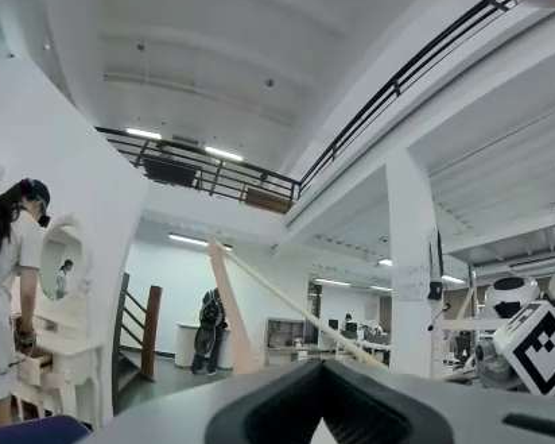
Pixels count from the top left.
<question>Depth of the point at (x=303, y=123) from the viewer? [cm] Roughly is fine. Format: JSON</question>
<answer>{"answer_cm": 488}</answer>
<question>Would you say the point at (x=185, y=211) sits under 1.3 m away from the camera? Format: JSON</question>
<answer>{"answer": false}</answer>
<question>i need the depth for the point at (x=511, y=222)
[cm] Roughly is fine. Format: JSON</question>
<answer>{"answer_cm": 184}</answer>
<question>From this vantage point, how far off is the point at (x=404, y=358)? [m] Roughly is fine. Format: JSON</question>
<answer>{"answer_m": 0.80}</answer>
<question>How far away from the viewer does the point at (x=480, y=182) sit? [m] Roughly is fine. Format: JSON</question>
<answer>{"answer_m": 1.58}</answer>
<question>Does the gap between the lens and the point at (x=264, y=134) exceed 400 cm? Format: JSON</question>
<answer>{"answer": true}</answer>
